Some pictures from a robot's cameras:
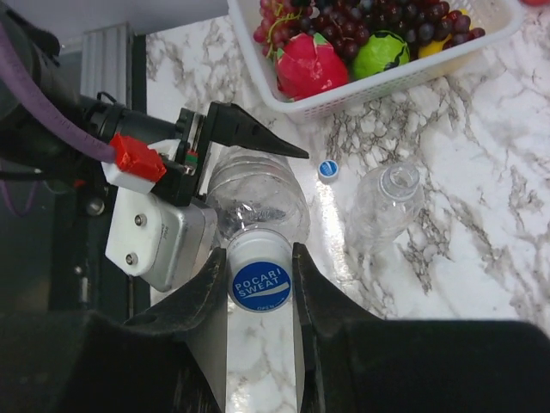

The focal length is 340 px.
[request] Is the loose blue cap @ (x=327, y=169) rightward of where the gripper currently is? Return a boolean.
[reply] true
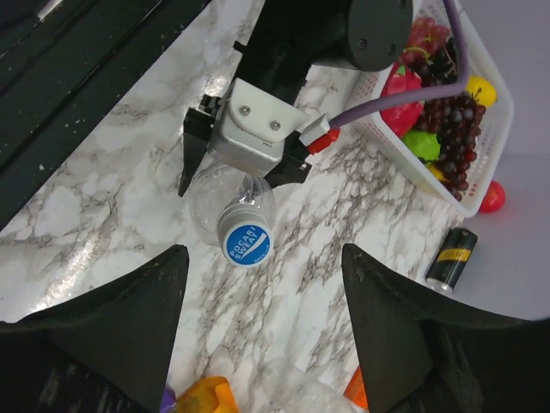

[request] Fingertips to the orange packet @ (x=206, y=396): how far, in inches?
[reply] 15.0 inches
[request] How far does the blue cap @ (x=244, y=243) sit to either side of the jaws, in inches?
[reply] left 0.5 inches
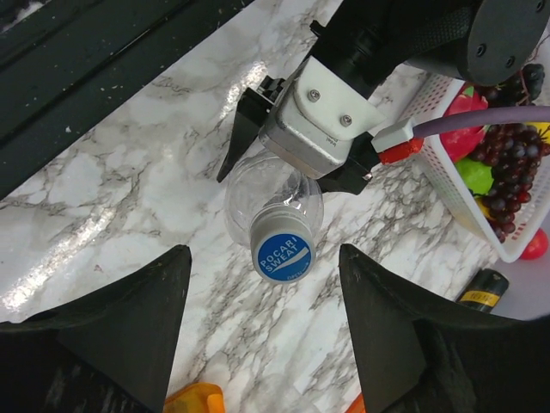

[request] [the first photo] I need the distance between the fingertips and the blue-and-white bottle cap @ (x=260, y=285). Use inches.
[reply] 0.8 inches
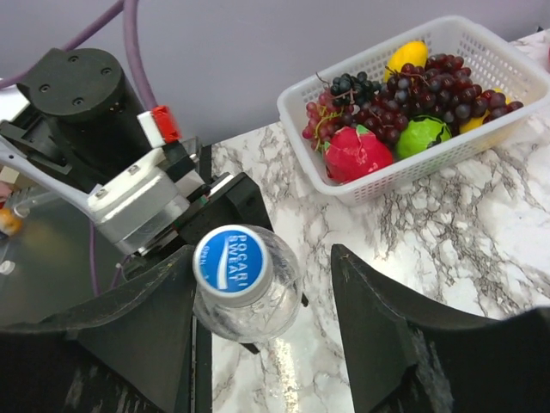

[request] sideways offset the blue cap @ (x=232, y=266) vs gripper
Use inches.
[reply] left 0.4 inches
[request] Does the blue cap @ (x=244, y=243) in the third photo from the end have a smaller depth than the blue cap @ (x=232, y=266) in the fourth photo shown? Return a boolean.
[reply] false
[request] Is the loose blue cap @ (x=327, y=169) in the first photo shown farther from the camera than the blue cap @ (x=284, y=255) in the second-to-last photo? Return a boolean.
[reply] true
